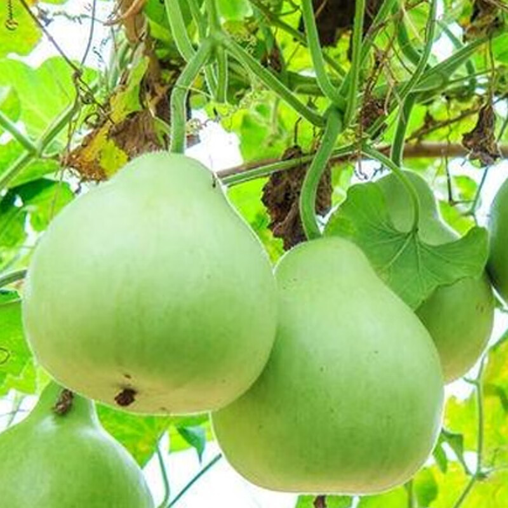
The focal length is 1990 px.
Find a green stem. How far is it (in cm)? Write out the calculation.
Location: (279, 167)
Edge pixels: (221, 181), (355, 148)
Size in the image = sqrt((355 - 221)^2 + (181 - 148)^2) = 138 px
Real size: about 11.3 cm
Depth = focal length * real size / size in the image = 1990 * 11.3 / 138 = 162.9 cm
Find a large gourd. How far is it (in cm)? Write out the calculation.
Location: (152, 291)
Edge pixels: (110, 181), (196, 409)
Size in the image = sqrt((196 - 110)^2 + (409 - 181)^2) = 244 px
Real size: about 16.3 cm
Depth = focal length * real size / size in the image = 1990 * 16.3 / 244 = 132.9 cm
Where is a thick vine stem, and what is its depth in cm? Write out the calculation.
Location: (317, 173)
Edge pixels: (307, 238), (335, 108)
Size in the image = sqrt((335 - 307)^2 + (238 - 108)^2) = 133 px
Real size: about 10.1 cm
Depth = focal length * real size / size in the image = 1990 * 10.1 / 133 = 151.1 cm
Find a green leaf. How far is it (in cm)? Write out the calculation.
Location: (404, 247)
Edge pixels: (334, 213), (478, 275)
Size in the image = sqrt((478 - 334)^2 + (275 - 213)^2) = 157 px
Real size: about 12.4 cm
Depth = focal length * real size / size in the image = 1990 * 12.4 / 157 = 157.2 cm
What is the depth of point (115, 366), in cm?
132.1
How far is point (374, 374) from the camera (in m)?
1.389
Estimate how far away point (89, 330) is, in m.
1.310
